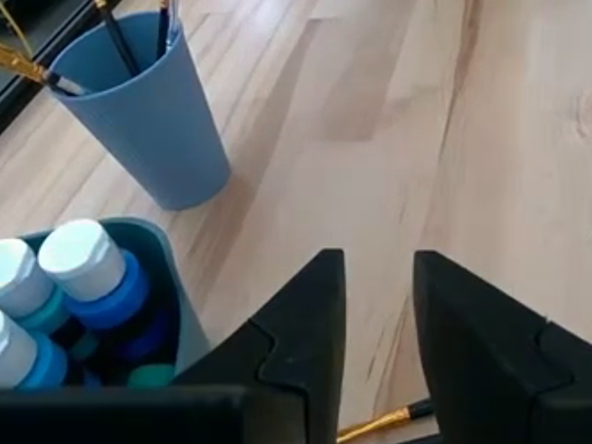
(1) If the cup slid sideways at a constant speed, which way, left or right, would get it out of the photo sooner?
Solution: left
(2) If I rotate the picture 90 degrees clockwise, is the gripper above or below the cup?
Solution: below
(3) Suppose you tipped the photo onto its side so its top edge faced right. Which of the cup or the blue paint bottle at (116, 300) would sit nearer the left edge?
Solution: the blue paint bottle
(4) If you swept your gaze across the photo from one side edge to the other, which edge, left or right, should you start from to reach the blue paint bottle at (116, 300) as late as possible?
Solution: right
